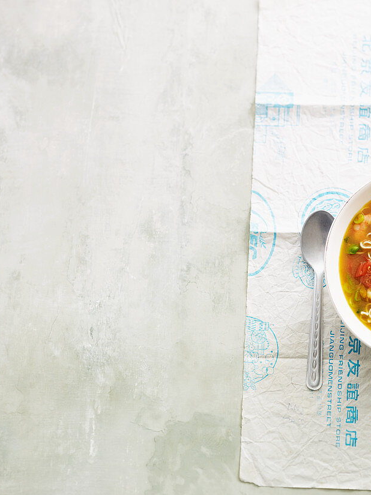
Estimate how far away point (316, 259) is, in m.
0.839
